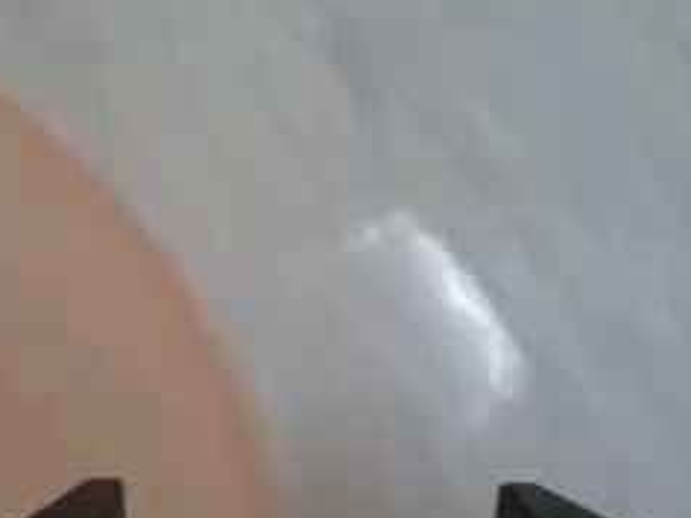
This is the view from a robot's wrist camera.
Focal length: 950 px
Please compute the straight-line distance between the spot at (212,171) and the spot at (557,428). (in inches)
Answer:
roughly 3.5 inches
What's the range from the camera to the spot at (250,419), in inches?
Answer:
roughly 7.4 inches
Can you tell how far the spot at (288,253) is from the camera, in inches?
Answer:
roughly 7.9 inches
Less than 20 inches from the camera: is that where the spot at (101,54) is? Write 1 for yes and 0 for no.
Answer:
1
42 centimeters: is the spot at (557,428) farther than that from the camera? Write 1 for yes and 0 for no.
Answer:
0
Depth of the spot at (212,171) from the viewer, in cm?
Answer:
roughly 20.9 centimeters
